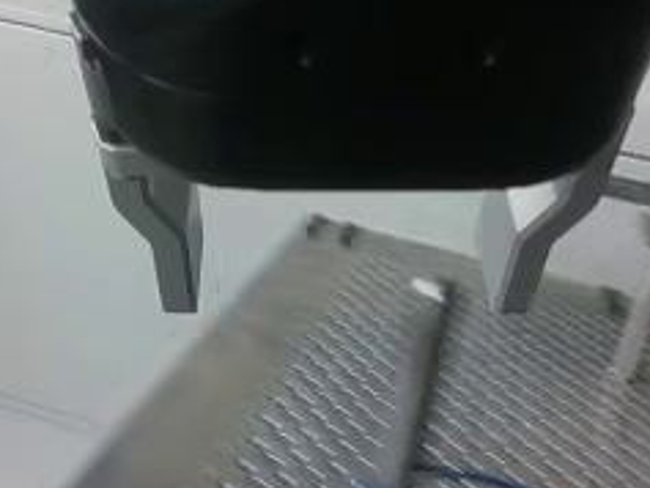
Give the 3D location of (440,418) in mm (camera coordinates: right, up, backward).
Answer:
(62, -95, -456)

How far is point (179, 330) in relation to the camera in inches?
52.49

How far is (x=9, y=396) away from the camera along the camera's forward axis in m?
1.465

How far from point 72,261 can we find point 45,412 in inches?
12.08

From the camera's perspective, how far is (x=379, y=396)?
1.529 ft

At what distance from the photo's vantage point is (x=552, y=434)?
46.4cm

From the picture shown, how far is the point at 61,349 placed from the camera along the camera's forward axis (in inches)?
55.31

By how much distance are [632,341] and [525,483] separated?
0.166 meters

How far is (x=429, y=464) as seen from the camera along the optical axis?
0.413 meters

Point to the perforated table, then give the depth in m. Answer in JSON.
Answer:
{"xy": [544, 420], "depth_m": 0.475}

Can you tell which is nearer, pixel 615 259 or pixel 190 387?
pixel 190 387

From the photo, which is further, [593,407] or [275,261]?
[275,261]

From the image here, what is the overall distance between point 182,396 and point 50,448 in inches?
43.11

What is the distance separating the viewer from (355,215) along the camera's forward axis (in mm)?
1195

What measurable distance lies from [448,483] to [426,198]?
785mm

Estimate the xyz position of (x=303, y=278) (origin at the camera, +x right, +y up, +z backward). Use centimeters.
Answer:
(-1.6, -2.5, -60.0)

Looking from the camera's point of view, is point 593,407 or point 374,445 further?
point 593,407

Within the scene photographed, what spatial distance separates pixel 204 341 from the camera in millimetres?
485

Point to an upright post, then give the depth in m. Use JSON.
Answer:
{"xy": [418, 393], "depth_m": 0.222}
